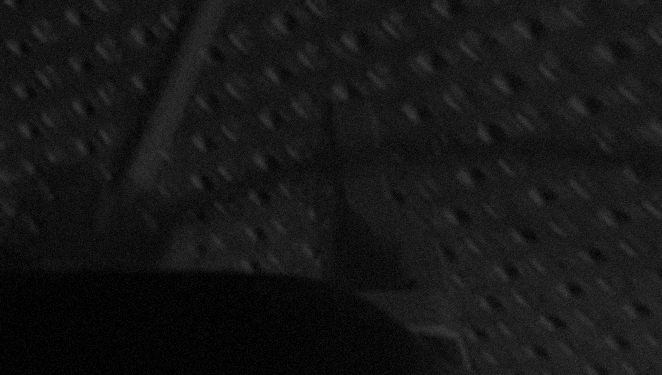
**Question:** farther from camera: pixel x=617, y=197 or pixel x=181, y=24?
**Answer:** pixel x=617, y=197

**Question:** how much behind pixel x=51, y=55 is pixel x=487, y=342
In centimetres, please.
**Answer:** 6.0

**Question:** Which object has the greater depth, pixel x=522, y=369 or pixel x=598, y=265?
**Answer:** pixel x=522, y=369

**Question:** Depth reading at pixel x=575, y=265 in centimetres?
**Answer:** 35.9

